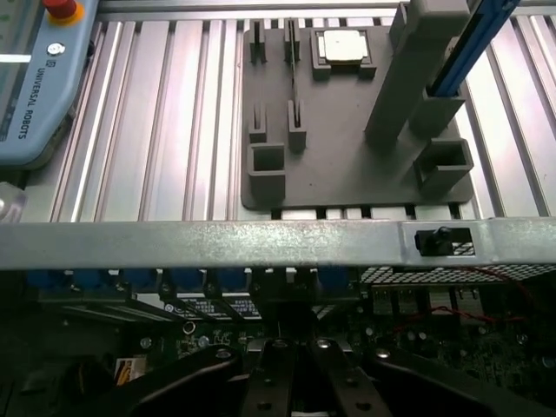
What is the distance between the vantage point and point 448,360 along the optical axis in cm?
23.7

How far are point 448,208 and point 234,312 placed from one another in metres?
0.215

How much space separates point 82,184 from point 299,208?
20.4cm

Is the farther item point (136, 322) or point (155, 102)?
point (155, 102)

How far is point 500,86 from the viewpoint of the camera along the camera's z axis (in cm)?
36.0

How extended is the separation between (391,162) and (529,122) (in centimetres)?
15.6

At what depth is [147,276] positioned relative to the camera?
0.143 m

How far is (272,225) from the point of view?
11.8cm

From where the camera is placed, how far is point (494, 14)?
8.92 inches

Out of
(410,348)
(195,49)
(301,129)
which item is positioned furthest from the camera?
(195,49)

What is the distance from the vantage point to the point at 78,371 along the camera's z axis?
0.183 m

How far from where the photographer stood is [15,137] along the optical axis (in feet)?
1.001

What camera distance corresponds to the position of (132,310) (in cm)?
18.5

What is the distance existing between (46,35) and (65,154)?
0.135m

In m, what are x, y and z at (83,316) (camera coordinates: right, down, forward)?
(-0.109, 0.059, 0.191)

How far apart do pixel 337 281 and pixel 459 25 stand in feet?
0.562

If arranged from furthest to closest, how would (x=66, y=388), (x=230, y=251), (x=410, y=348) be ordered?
1. (x=410, y=348)
2. (x=66, y=388)
3. (x=230, y=251)

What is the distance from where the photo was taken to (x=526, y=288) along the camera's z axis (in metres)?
0.237

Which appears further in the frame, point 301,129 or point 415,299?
point 301,129

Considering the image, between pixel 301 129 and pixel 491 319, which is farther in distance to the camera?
pixel 301 129

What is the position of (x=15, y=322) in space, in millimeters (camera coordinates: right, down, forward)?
(-114, 48, 147)

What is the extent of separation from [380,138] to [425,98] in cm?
5.0

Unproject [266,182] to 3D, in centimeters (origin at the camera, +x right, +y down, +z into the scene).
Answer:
(-0.9, -2.4, 27.9)
